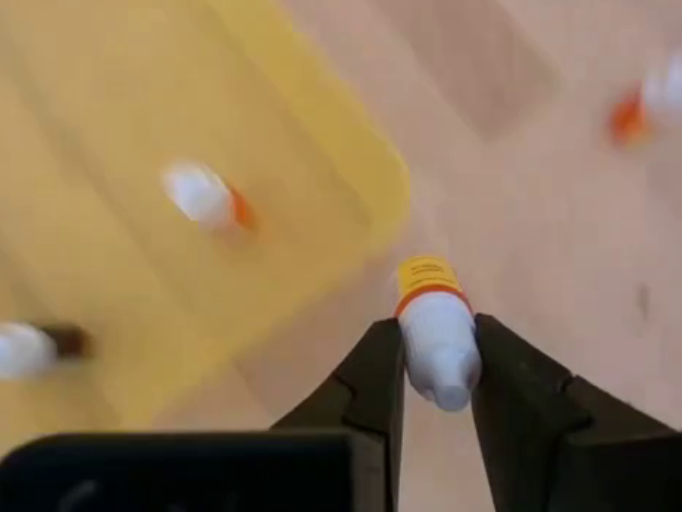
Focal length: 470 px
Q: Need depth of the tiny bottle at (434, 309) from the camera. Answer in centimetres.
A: 9.6 cm from the camera.
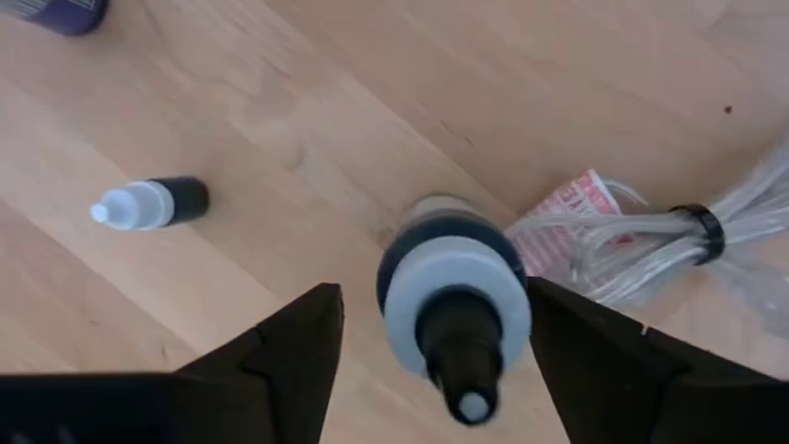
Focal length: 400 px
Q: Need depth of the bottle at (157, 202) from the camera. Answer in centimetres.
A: 14.0 cm from the camera.
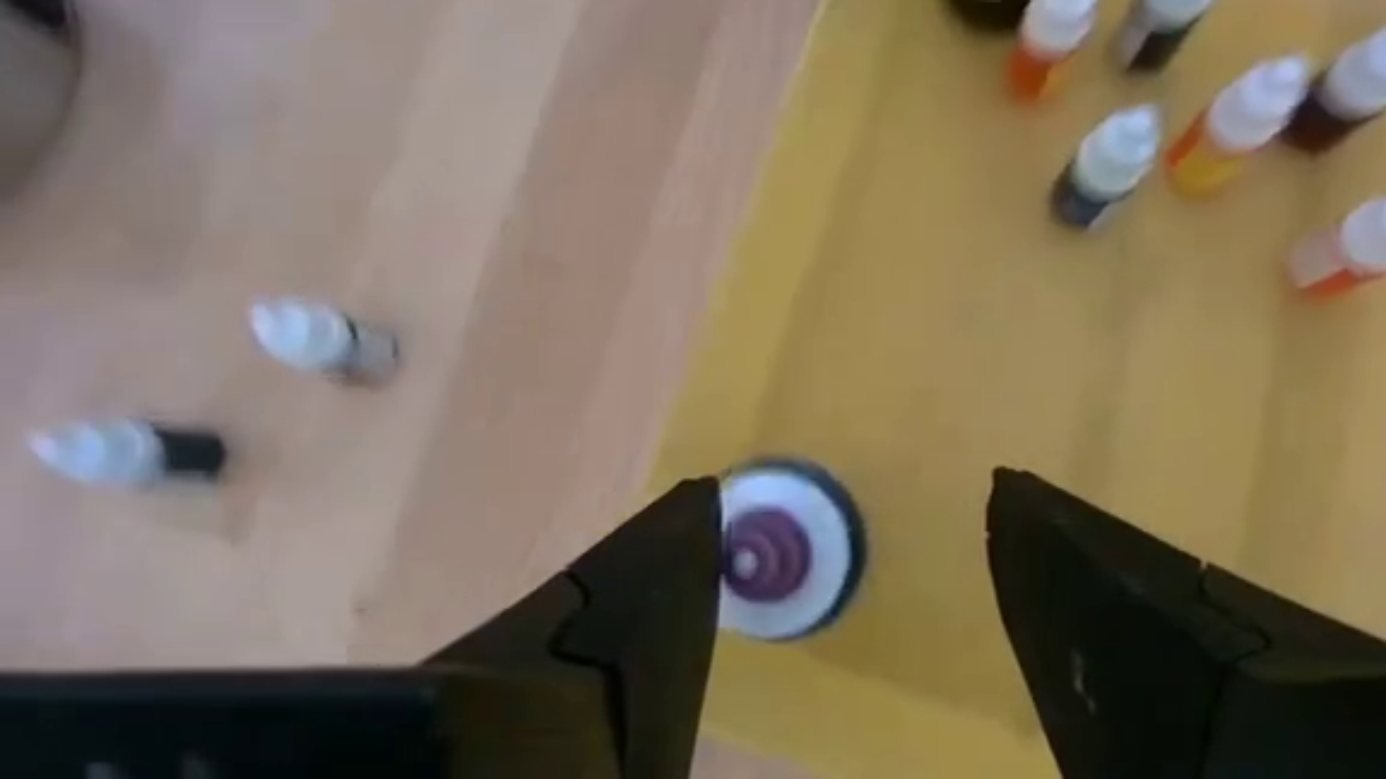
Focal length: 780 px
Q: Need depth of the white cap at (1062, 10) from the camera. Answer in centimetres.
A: 20.4 cm from the camera.
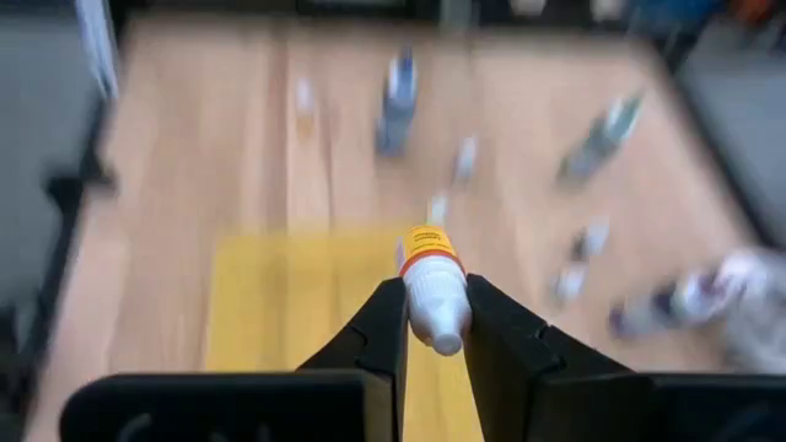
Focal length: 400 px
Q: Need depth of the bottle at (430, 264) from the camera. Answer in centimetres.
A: 10.1 cm from the camera.
